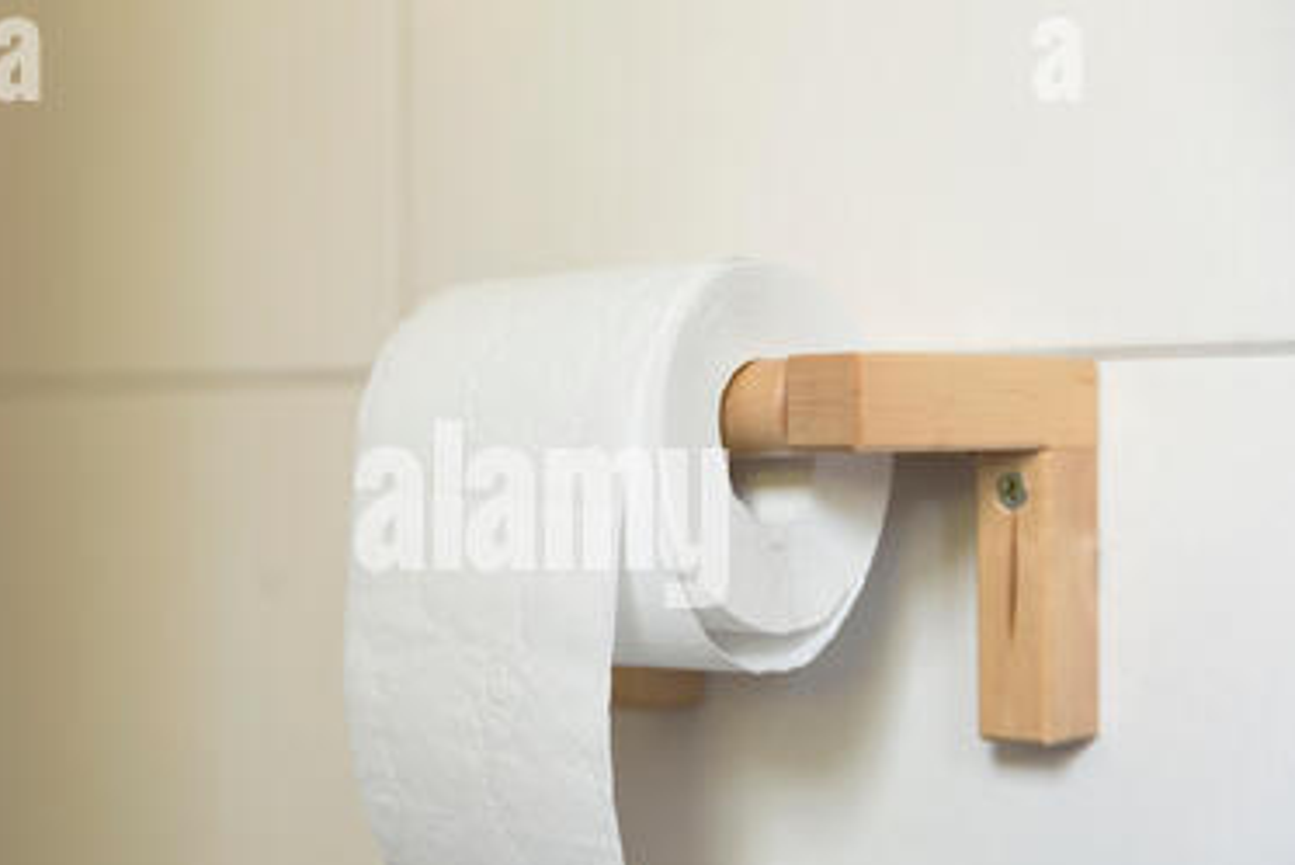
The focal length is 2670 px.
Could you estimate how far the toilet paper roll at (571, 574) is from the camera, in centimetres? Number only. 64.4
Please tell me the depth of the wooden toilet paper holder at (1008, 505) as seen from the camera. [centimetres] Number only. 68.7
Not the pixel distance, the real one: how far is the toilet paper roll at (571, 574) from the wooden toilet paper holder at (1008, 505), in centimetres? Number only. 12.2
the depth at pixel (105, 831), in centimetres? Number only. 94.3
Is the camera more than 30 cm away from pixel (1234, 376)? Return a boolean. true
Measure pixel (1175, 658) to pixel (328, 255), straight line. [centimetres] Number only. 31.1
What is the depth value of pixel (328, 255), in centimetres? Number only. 85.6
